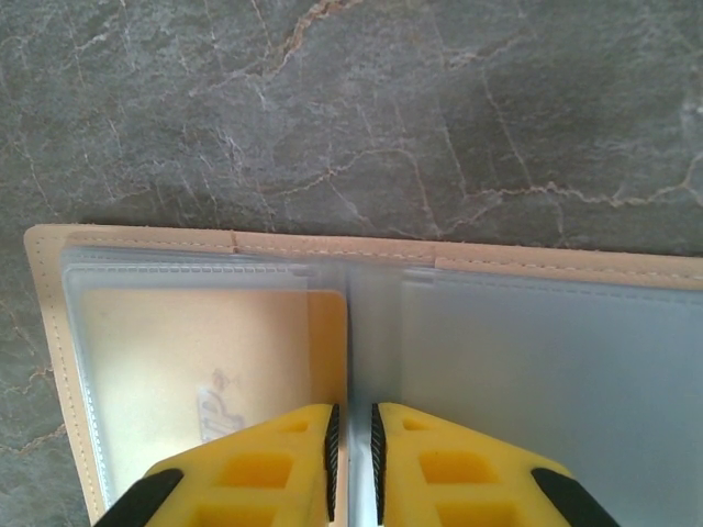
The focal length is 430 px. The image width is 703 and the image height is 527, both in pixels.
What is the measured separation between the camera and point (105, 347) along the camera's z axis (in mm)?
105

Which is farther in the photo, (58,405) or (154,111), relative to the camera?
(58,405)

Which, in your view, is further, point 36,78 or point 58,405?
point 58,405

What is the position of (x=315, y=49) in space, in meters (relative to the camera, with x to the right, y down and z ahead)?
(-0.008, -0.039, 0.080)

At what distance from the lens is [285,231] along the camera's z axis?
3.61 inches

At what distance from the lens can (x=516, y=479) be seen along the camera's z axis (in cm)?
6.0

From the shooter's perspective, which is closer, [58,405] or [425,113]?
[425,113]

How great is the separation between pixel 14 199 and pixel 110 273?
4.4 cm

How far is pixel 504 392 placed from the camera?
3.10 inches

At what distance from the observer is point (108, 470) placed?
118 millimetres

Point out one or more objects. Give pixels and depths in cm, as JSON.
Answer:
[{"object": "tan card", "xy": [209, 351], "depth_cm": 9.3}]

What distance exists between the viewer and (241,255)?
9.3 centimetres

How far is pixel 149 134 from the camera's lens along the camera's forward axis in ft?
0.316

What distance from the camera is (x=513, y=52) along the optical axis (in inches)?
2.75

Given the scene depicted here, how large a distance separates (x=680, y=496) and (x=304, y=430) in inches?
2.64

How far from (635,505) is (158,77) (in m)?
0.126

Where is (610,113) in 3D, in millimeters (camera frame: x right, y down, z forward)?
(40, -23, 68)
